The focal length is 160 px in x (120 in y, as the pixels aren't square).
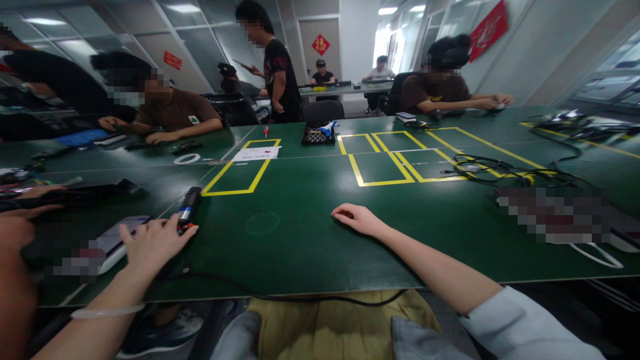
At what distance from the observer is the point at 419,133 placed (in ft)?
2.957

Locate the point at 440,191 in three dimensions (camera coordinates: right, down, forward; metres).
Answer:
(0.381, 0.050, 0.473)

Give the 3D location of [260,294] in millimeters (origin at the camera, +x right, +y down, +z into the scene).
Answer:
(-108, 279, 295)

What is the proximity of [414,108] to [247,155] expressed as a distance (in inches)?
52.47

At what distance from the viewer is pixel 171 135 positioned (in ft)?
3.774

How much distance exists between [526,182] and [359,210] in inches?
22.08

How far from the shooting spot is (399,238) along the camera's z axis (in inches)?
11.39

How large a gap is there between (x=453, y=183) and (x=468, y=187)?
0.042m

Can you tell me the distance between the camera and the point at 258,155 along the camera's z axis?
0.825 metres

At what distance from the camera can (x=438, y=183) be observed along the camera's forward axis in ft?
1.631

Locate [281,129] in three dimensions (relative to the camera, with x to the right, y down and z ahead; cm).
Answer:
(-26.5, -47.2, 116.2)

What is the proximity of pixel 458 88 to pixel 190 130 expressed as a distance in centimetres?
201.2

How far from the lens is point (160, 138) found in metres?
1.106

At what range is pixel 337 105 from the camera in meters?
1.649

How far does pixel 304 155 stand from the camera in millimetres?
772

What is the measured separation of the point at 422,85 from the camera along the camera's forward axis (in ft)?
3.786
